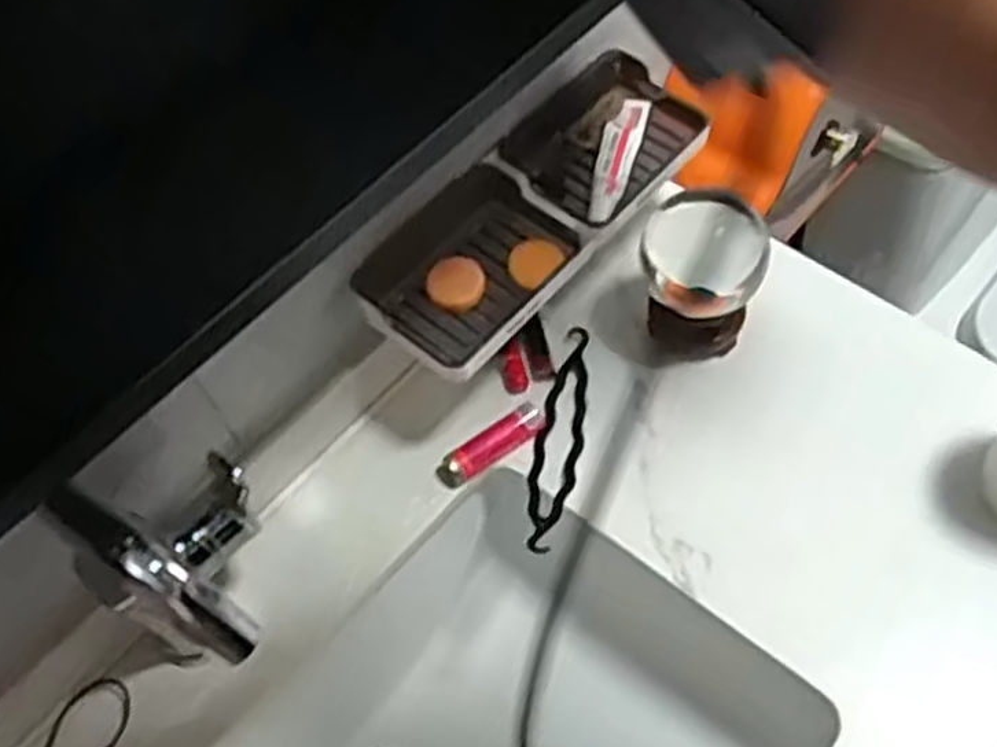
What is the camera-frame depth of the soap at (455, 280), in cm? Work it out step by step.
Edges: (424, 284), (486, 284)
Physical size across the view ≈ 4.3 cm
Apparent size = 486 - 424 = 62 px
Focal length ≈ 1030 px
Distance from the camera = focal length * physical size / apparent size = 1030 * 4.3 / 62 = 71.4 cm
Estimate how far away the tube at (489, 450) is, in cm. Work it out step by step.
Edges: (439, 481), (542, 411)
Physical size across the view ≈ 8.8 cm
Apparent size = sqrt((542 - 439)^2 + (481 - 411)^2) = 125 px
Distance from the camera = focal length * physical size / apparent size = 1030 * 8.8 / 125 = 72.5 cm
